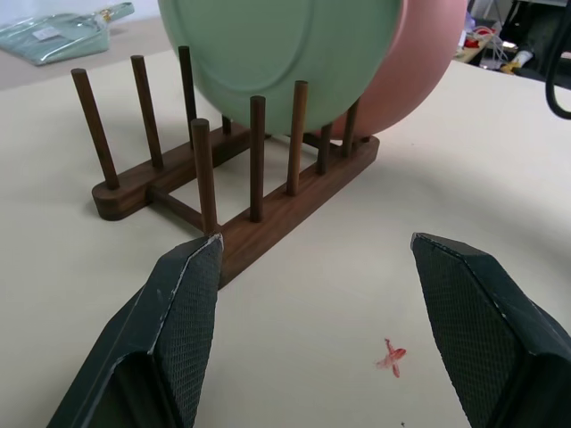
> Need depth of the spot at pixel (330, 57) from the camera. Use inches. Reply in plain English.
Seen from the camera, the spot at pixel (330, 57) lies at a depth of 7.7 inches.
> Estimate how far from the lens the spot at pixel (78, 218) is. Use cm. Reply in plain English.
Looking through the camera, the spot at pixel (78, 218) is about 23.6 centimeters away.
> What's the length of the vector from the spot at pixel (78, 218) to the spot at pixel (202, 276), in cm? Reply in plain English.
The 3D distance between the spot at pixel (78, 218) and the spot at pixel (202, 276) comes to 19.2 centimeters.
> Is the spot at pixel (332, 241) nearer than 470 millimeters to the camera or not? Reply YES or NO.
YES
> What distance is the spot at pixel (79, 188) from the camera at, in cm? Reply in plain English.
The spot at pixel (79, 188) lies at roughly 26.2 centimeters from the camera.
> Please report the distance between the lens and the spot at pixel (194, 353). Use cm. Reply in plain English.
The camera sees the spot at pixel (194, 353) at a depth of 7.4 centimeters.
